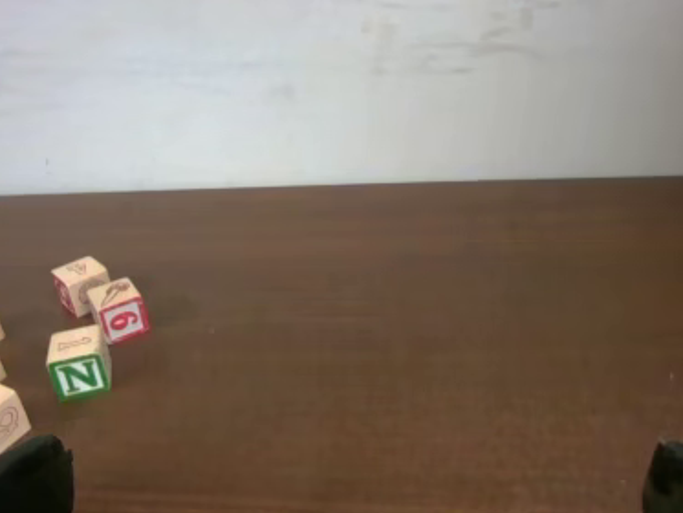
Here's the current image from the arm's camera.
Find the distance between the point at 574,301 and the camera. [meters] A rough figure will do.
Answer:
~0.43 meters
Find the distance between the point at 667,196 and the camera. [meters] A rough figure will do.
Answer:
~0.58 meters
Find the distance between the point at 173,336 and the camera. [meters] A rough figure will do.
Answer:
~0.42 meters
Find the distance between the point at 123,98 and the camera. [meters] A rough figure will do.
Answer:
~0.61 meters
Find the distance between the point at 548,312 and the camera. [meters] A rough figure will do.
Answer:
~0.42 meters
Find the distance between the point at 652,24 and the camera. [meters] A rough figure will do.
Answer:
~0.55 meters
